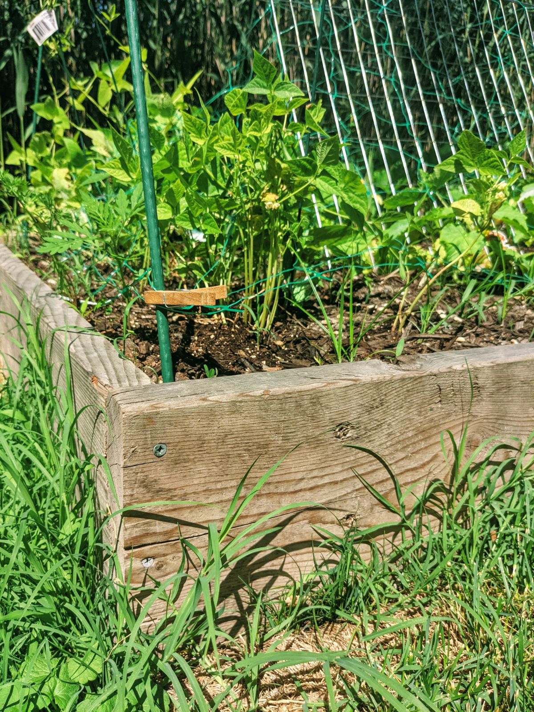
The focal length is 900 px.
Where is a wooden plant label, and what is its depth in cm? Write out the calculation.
Location: (186, 297)
Endpoints: (143, 298), (226, 295)
Span in pixels = √((226 − 143)² + (298 − 295)²) = 83 px
True span ≈ 9.5 cm
Distance from the camera = focal length × true span / span in pixels = 900 × 9.5 / 83 = 103.0 cm
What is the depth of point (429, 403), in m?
1.100
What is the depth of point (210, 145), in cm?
122.2
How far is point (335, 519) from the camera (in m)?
1.073
